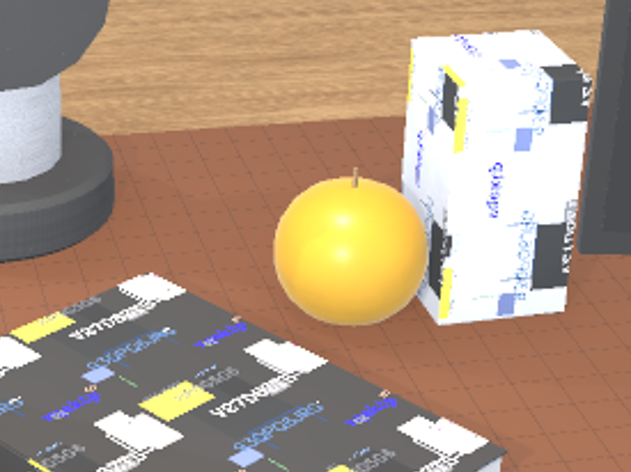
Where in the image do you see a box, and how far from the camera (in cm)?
[494, 170], 97.8 cm

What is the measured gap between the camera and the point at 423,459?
85.4 centimetres

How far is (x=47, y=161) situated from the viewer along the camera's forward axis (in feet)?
3.525

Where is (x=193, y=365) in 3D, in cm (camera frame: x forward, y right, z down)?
(91.7, -5.7, 6.1)

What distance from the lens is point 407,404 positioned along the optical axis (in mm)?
894

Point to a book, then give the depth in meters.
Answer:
(205, 452), 0.850 meters

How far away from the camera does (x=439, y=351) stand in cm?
98.8

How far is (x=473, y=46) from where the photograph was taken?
1.001m

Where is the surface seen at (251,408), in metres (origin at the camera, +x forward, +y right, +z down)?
(0.884, -0.029, 0.079)

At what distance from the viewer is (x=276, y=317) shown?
1012mm

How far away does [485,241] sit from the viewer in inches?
39.21

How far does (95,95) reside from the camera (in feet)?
9.662
